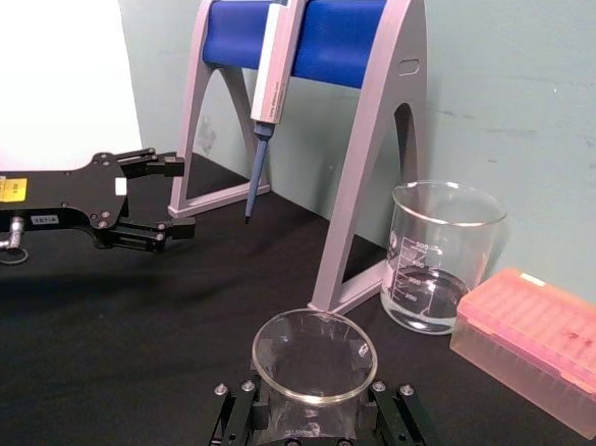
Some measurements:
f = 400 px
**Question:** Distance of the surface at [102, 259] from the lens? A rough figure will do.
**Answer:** 45 cm

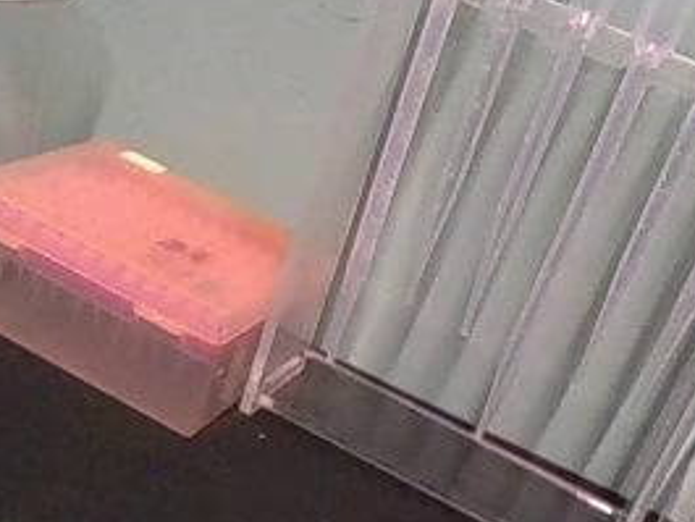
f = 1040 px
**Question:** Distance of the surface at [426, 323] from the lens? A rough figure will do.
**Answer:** 44 cm

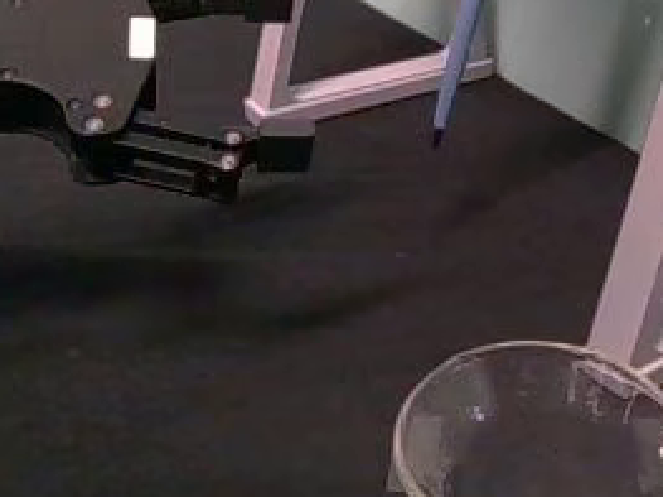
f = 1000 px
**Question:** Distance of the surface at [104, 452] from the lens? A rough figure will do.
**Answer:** 36 cm

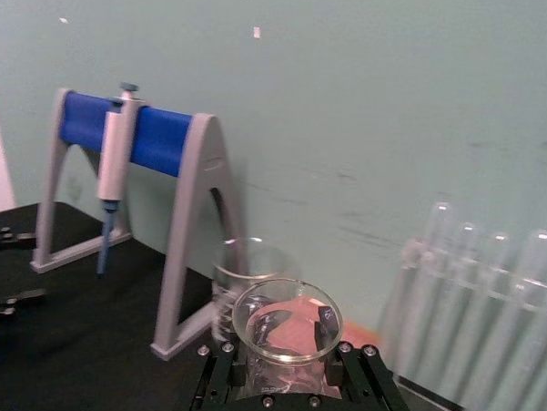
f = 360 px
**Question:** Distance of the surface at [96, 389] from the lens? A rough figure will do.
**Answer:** 37 cm

